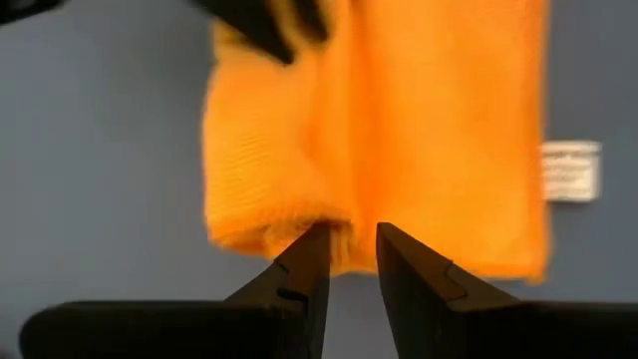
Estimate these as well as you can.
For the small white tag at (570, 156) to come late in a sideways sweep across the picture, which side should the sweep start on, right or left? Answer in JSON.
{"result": "left"}
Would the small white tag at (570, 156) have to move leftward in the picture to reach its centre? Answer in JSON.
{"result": "yes"}
